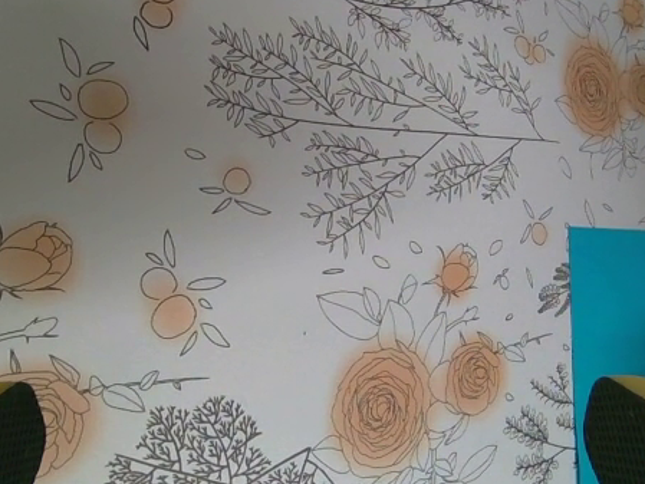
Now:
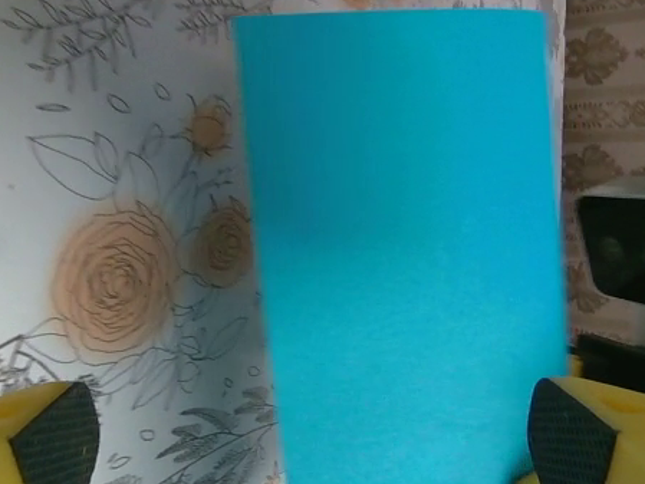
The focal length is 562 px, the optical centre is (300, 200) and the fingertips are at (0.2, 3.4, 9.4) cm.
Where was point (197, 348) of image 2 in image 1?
[449, 470]
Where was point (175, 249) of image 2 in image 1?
[429, 380]
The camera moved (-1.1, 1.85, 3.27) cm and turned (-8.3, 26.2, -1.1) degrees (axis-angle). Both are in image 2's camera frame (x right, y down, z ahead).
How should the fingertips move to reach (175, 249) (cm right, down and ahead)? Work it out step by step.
Match in image 1: (429, 380)
Lens distortion: small
Without the rotation = (429, 380) rotated by (8.3, -26.2, 1.1) degrees = (164, 293)
Parallax in y = 293 − 249 = 44 px
Pixels from centre = 293 − 200 = 93 px
Depth = (focal length × move down − pixels from centre × move ahead) ÷ parallax = (562 × 1.85 − 93 × 3.27) ÷ 44 = (1039.7 − 304.11) ÷ 44 = 735.59 ÷ 44 = 16.7 cm
Right of the camera = (x − centre x) × depth ÷ focal length = (175 − 300) × 16.7 ÷ 562 = -3.7 cm
Down from the camera = (y − centre y) × depth ÷ focal length = (249 − 200) × 16.7 ÷ 562 = 1.5 cm
Offset = (right, down, depth) − fingertips = (-3.7, 1.5, 16.7) − (0.2, 3.4, 9.4) = (-3.9, -1.9, 7.3) cm
Between the fingers? no
